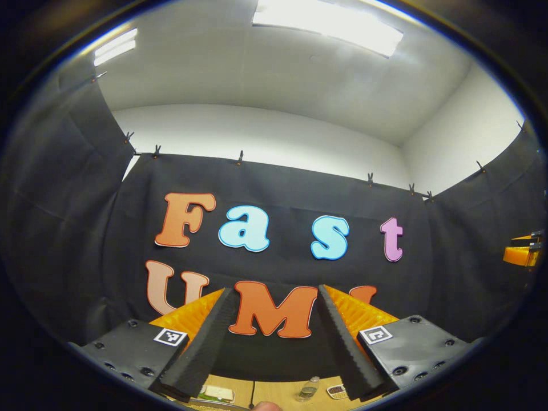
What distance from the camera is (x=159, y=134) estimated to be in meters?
1.568

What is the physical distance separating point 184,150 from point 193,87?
3.690ft

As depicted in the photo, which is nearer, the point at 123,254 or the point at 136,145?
the point at 123,254

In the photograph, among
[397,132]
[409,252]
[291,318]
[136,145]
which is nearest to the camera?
[291,318]

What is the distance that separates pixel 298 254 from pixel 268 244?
0.129 m

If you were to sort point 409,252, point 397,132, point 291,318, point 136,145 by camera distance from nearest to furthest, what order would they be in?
point 291,318
point 409,252
point 136,145
point 397,132

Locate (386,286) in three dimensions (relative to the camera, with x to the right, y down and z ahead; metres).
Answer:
(0.506, 0.409, 0.621)

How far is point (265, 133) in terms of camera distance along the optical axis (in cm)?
171.2

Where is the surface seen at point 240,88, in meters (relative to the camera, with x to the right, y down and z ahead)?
(-0.392, -1.596, 1.708)

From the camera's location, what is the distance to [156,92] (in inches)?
62.48

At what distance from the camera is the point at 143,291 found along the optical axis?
1.834 feet

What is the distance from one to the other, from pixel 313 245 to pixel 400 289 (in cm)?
52.8

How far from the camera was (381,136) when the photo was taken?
2.069 meters

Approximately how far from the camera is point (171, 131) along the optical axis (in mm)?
1600

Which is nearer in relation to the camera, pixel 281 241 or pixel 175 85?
pixel 281 241

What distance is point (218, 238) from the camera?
0.706 meters

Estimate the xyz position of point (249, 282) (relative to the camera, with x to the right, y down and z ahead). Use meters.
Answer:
(-0.092, 0.327, 0.612)

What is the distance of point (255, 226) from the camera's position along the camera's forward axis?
0.740m

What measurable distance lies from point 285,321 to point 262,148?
1545 millimetres

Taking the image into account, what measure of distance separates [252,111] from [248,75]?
1.748 feet

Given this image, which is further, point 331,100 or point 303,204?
point 331,100

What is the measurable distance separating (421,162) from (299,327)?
7.727ft

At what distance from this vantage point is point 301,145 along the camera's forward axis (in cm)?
169.3
